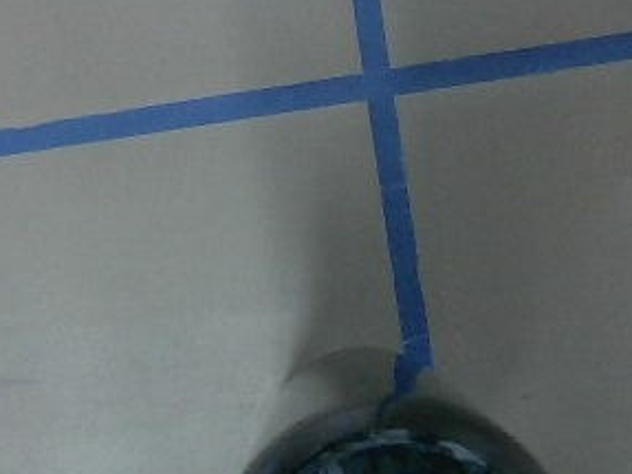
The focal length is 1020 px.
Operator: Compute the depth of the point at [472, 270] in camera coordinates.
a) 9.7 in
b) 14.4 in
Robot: b) 14.4 in
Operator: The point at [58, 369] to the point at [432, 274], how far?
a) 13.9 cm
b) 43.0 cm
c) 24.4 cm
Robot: a) 13.9 cm
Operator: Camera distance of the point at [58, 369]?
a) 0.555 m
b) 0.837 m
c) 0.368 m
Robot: c) 0.368 m
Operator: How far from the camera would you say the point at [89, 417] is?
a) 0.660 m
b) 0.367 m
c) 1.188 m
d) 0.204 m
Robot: b) 0.367 m
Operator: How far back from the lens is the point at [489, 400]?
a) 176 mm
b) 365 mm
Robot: b) 365 mm
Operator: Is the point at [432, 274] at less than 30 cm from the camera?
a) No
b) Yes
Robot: a) No
